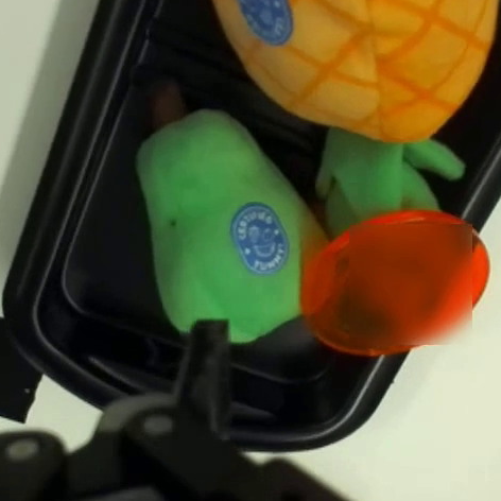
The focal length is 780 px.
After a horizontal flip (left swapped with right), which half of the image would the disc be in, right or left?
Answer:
left
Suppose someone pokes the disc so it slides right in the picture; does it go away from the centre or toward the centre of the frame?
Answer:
away from the centre
